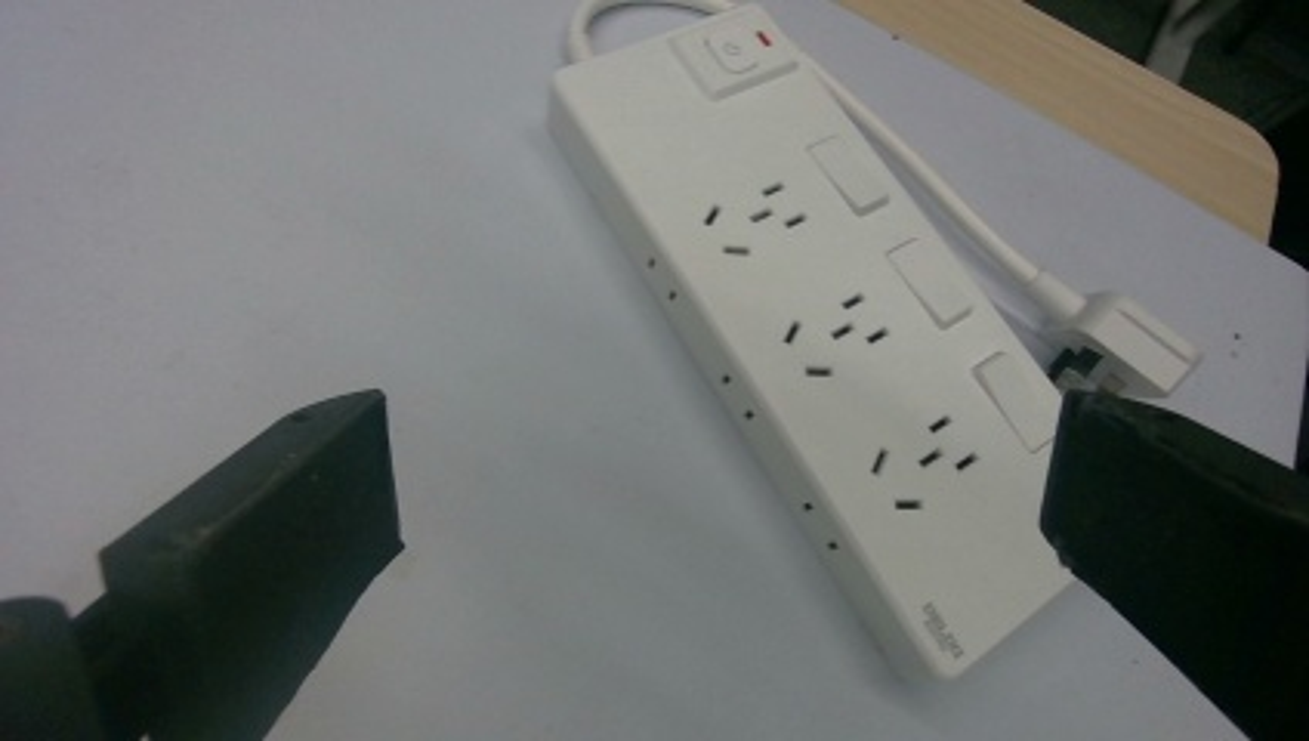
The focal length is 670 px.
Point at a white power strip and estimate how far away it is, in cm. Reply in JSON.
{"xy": [804, 328], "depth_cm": 19.8}
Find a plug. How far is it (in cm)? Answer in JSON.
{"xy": [1122, 344], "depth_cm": 20.5}
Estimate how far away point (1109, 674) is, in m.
0.202
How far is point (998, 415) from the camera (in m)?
0.198
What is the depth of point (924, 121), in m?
0.265
